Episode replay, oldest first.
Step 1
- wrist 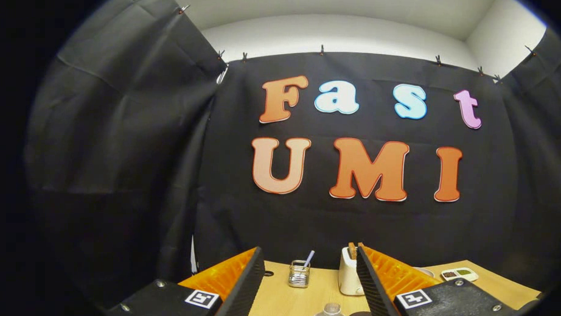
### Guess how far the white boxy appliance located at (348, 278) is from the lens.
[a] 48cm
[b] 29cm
a

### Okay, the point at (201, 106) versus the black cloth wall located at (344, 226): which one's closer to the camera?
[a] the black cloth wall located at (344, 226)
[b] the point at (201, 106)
a

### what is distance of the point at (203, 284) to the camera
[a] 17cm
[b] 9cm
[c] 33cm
b

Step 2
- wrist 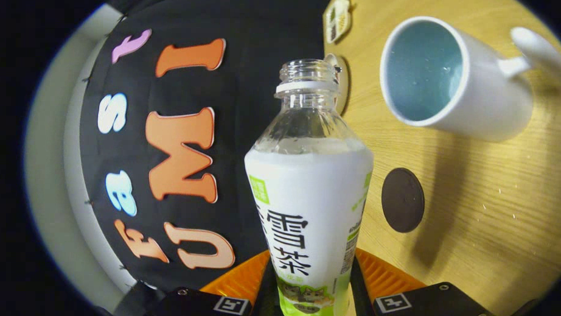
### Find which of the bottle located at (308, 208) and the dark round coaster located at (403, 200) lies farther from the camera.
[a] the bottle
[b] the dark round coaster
b

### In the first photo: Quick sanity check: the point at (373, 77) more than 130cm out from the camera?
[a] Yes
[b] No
b

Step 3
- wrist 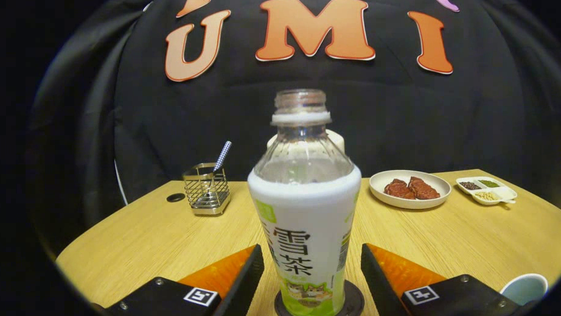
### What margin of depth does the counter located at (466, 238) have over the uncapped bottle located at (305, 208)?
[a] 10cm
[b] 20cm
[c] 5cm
a

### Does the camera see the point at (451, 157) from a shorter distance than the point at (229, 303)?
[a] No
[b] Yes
a

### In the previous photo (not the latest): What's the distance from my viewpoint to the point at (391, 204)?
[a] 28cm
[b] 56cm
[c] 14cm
a

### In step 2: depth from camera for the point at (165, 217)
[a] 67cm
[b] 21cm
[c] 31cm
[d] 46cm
a

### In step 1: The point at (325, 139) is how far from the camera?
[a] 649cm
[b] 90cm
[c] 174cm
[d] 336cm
b

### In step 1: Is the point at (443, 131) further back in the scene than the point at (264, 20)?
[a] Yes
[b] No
b

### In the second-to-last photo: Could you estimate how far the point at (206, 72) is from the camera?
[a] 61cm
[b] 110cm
a

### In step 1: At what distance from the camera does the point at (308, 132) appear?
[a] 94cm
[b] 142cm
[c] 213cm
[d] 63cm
a

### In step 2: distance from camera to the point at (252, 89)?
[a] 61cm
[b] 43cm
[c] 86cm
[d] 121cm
a

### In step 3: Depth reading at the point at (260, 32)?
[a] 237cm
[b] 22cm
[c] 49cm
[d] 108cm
c

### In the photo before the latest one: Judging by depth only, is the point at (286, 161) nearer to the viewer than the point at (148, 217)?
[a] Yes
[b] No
a

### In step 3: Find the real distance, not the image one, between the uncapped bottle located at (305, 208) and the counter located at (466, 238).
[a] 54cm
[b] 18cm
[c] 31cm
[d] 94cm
c

